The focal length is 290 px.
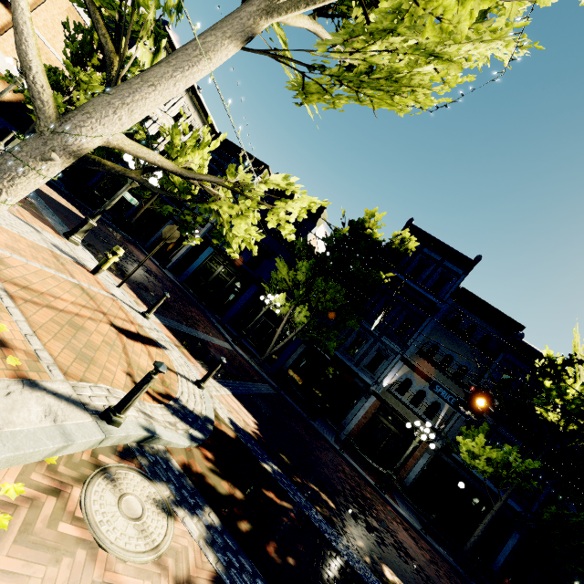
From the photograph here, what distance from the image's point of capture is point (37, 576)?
6.40ft

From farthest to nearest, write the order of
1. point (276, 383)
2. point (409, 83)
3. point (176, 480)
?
1. point (276, 383)
2. point (176, 480)
3. point (409, 83)

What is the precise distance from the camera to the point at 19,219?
6965 millimetres

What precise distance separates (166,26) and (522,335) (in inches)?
1265

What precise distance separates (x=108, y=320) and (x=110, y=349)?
3.81ft

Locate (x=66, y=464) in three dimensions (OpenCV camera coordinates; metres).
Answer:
(-2.15, 1.64, 2.78)

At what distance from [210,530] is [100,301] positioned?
17.2 feet

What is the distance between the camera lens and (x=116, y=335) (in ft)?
18.7

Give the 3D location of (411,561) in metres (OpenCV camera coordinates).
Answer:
(3.40, 7.63, 8.27)

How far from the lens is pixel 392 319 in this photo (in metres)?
19.4

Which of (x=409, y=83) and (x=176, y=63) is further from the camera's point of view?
(x=409, y=83)

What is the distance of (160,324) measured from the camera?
9.05 metres

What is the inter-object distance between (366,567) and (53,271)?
28.2 feet

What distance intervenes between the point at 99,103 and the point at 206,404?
18.6 feet

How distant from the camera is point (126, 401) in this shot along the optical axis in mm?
3508

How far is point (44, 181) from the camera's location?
248 centimetres

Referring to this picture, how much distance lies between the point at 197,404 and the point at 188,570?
11.2ft

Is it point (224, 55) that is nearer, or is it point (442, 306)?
point (224, 55)

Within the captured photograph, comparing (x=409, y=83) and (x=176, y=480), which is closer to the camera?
(x=409, y=83)

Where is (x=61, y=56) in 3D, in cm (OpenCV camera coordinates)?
(-1454, -1488, 1842)

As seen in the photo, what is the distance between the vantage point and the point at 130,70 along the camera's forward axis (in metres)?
14.5

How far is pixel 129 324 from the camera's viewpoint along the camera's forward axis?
6.75 m

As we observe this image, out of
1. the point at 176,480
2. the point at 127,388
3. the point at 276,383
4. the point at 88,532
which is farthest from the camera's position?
the point at 276,383
